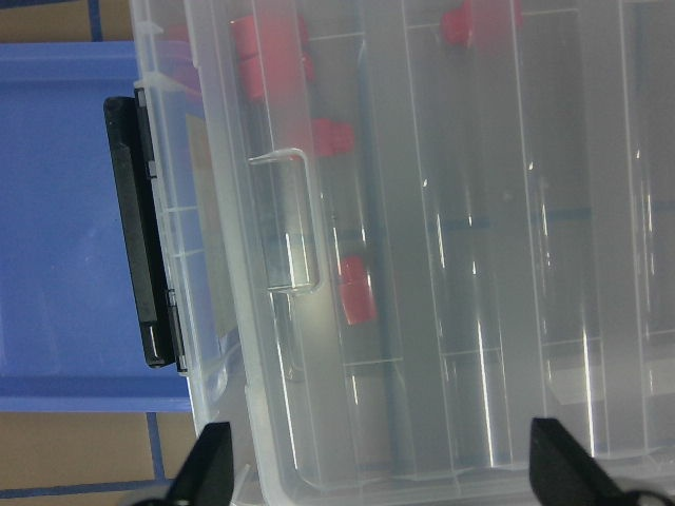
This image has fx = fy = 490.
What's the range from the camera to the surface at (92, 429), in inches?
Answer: Estimated at 19.4 in.
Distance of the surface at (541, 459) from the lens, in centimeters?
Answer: The depth is 13.7 cm.
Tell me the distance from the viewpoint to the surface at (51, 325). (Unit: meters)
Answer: 0.479 m.
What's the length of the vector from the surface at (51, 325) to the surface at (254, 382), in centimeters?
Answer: Somewhere around 30.7 cm.
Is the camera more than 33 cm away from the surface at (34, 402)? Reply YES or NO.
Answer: YES
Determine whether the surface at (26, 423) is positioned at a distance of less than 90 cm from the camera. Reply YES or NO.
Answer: YES
